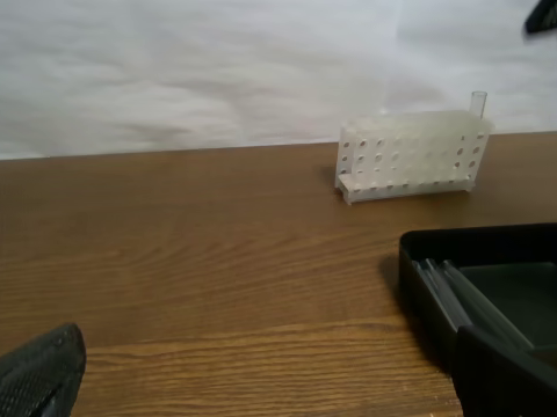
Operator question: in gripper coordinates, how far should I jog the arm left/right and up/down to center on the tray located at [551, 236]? right by 262 mm, down by 111 mm
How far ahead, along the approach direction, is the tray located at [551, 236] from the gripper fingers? 258 mm
